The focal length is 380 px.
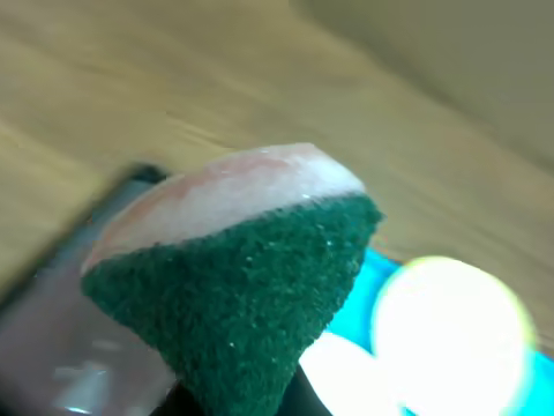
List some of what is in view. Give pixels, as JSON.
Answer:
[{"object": "sponge", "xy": [241, 277]}]

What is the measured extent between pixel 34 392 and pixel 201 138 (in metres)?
0.320

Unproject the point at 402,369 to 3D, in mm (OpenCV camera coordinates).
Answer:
(144, 187, 447)

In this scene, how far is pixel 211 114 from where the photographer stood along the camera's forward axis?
468 mm

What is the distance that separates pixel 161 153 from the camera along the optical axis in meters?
0.435

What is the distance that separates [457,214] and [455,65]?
20.3 cm

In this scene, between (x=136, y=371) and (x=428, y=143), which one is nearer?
(x=136, y=371)

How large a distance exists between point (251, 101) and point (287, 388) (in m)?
0.462

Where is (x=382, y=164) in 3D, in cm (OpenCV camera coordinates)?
(14.2, -5.9, 52.4)

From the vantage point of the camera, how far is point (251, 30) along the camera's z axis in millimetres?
520

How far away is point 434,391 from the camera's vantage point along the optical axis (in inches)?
17.85

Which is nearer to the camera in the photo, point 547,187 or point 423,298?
point 423,298

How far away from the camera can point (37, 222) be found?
1.226ft

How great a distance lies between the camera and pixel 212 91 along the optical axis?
478 millimetres

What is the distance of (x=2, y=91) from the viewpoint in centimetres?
39.7

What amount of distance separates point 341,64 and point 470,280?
1.099 ft

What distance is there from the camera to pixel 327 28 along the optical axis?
561mm

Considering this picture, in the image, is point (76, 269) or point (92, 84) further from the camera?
point (92, 84)
